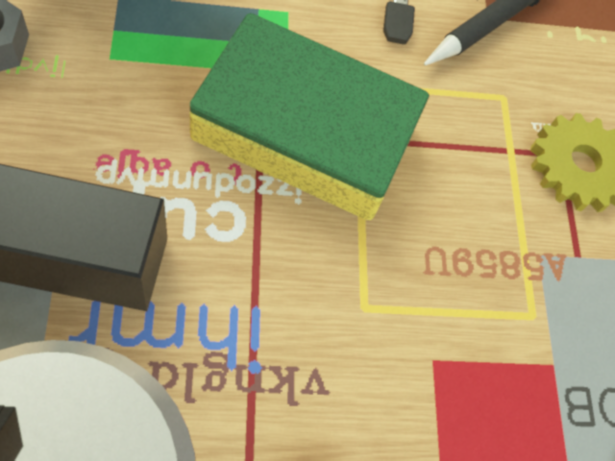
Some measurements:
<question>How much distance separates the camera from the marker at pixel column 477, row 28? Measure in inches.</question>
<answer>Around 14.7 in.</answer>
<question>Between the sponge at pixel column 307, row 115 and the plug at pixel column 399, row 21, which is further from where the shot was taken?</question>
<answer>The plug.</answer>
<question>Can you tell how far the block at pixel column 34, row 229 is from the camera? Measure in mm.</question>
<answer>Around 265 mm.</answer>
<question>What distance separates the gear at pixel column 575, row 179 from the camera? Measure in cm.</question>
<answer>Around 34.7 cm.</answer>
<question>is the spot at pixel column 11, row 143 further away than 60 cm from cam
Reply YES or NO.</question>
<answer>NO.</answer>
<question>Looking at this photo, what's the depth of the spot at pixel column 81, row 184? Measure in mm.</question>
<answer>Around 275 mm.</answer>
